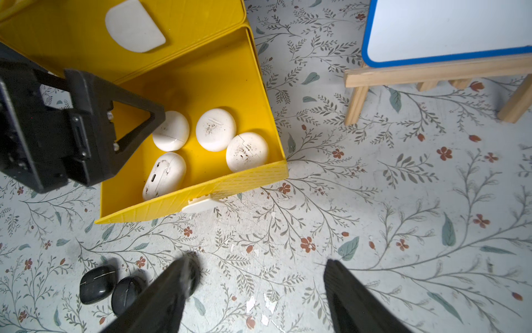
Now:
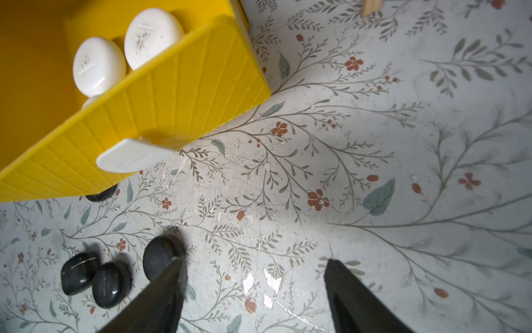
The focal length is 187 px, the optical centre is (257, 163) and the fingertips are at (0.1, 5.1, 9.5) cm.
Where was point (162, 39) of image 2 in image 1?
[225, 131]
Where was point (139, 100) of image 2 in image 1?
[225, 182]
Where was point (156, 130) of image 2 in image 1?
[220, 191]
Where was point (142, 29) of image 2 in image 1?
[212, 121]
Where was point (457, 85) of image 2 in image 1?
[398, 182]
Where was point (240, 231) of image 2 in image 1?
[248, 262]
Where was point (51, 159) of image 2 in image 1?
[156, 205]
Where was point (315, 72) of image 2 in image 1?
[312, 153]
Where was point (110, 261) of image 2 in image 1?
[129, 276]
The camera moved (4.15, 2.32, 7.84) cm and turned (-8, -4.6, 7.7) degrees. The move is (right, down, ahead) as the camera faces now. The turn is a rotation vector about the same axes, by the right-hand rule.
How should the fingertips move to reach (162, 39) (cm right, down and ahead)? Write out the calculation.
Match in image 1: (225, 131)
Lens distortion: small
Corrected for the turn = (225, 131) rotated by (8, 4.6, -7.7) degrees = (234, 108)
Shift in x = 234 - 162 = 72 px
Pixels from centre = 234 - 257 = -23 px
Depth = (focal length * move right - pixels from centre * move ahead) / shift = (187 * 4.15 - (-23) * 7.84) / 72 = (776.05 - (-180.32)) / 72 = 956.37 / 72 = 13.3 cm
Right of the camera ≈ -6.8 cm
Down from the camera ≈ -8.2 cm
Offset = (right, down, depth) - fingertips = (-6.8, -8.2, 13.3) - (0.1, 5.1, 9.5) = (-6.9, -13.3, 3.8) cm
Between the fingers? no
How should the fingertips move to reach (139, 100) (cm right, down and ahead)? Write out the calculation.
Match in image 1: (225, 182)
Lens distortion: small
Corrected for the turn = (225, 182) rotated by (8, 4.6, -7.7) degrees = (241, 159)
Shift in x = 241 - 139 = 102 px
Pixels from centre = 241 - 257 = -16 px
Depth = (focal length * move right - pixels from centre * move ahead) / shift = (187 * 4.15 - (-16) * 7.84) / 102 = (776.05 - (-125.44)) / 102 = 901.49 / 102 = 8.8 cm
Right of the camera ≈ -5.6 cm
Down from the camera ≈ -2.8 cm
Offset = (right, down, depth) - fingertips = (-5.6, -2.8, 8.8) - (0.1, 5.1, 9.5) = (-5.7, -7.9, -0.7) cm
Between the fingers? no
